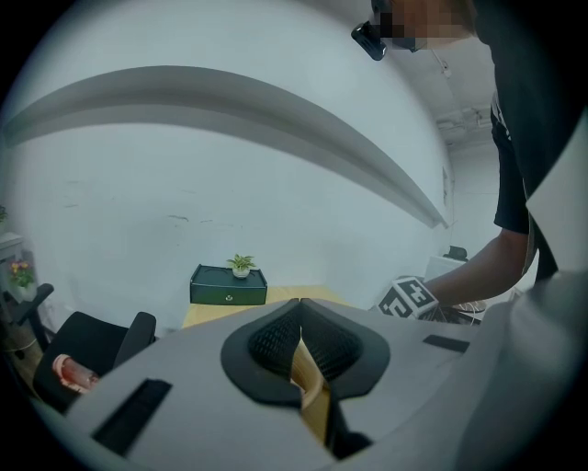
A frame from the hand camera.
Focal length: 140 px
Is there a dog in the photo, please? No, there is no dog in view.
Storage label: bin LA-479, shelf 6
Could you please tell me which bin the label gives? Bin LA-479
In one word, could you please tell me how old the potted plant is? Unknown
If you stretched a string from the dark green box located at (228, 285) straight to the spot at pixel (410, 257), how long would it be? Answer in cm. About 174.0 cm.
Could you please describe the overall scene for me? This is a wide, fisheye view of an indoor room with pale walls, seen from behind a gripper with dark, textured fingers. A person in dark clothing leans in from the right, and a table further back holds a box with a plant. There is also a dark chair on the left.
